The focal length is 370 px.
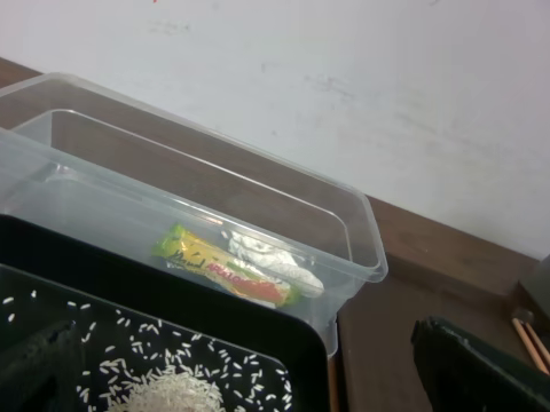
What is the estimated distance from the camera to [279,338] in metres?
0.28

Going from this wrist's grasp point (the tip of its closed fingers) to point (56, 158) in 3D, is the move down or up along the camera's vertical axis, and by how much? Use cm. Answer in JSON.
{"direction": "up", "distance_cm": 6.4}

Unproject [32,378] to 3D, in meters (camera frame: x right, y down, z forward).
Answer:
(-0.050, 0.035, 0.072)

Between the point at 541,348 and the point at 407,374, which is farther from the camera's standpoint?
the point at 541,348

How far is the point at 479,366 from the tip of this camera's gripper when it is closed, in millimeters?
52

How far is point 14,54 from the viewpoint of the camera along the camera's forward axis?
0.54 m

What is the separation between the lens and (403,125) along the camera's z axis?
0.58 m

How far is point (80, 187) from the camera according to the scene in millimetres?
245

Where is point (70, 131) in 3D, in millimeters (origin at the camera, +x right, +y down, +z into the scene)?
(-199, -73, 345)

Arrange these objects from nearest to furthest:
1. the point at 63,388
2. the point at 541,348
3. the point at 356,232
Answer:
1. the point at 63,388
2. the point at 356,232
3. the point at 541,348

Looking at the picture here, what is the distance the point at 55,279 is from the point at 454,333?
0.27 m

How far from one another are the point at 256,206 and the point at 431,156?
1.169ft

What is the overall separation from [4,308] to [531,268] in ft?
2.45

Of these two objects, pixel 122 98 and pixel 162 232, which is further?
pixel 122 98

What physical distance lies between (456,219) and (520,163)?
12.8 centimetres

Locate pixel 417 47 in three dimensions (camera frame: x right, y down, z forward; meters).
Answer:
(0.195, -0.219, 0.527)

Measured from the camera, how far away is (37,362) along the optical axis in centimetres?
7.3

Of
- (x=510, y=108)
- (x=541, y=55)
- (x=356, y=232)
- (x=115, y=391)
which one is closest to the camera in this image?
(x=115, y=391)

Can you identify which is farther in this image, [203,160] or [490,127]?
[490,127]

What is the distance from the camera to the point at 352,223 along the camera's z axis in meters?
0.35

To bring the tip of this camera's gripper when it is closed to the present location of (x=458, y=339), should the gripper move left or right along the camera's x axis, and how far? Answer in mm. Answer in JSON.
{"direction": "right", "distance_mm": 46}

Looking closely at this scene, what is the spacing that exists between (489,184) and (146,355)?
1.954 ft

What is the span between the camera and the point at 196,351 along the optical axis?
0.877ft

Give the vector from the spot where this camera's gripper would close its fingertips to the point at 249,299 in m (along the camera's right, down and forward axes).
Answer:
(-0.012, 0.038, 0.190)

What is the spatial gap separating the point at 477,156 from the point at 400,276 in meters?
0.27

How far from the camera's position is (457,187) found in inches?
24.95

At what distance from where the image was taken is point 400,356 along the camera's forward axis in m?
0.35
